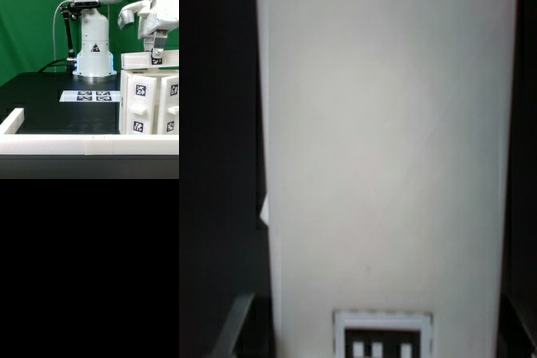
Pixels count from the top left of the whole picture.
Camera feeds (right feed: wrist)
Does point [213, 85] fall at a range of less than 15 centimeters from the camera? no
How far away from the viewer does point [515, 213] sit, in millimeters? Depth: 225 millimeters.
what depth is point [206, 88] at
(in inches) 9.5 inches or so.
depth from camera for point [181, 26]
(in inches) Close to 9.3 inches.
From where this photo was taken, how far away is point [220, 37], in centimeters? Close to 23.2 centimeters.
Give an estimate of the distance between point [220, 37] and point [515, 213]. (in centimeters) Roughly 28.2 centimeters.
